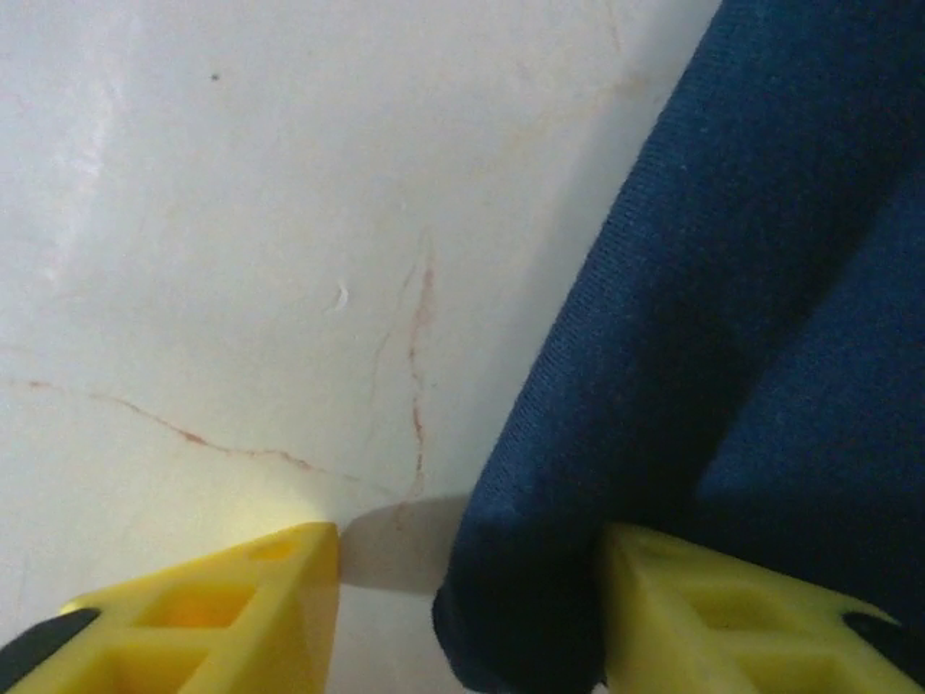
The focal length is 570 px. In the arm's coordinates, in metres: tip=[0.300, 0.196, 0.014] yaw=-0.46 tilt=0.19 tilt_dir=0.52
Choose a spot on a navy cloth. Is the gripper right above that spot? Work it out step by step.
Navy cloth: at (724, 393)
Going straight down, the gripper lands at: (467, 550)
Gap right in the image ≈ 0.035 m
Gap up in the image ≈ 0.030 m
Image right, in the arm's axes = (cos(yaw), sin(yaw)) = (cos(-0.46), sin(-0.46)) = (0.896, -0.444)
Image up, in the arm's axes = (-sin(yaw), cos(yaw)) = (0.444, 0.896)
Move = gap right × image right + gap up × image up = 0.035 × (0.896, -0.444) + 0.030 × (0.444, 0.896) = (0.045, 0.011) m
New position = tip + move = (0.300, 0.196) + (0.045, 0.011) = (0.345, 0.207) m
Length of the move = √(0.045² + 0.011²) = 0.046 m
Lined up (within 0.02 m)? 0.046 ≥ 0.02, so no
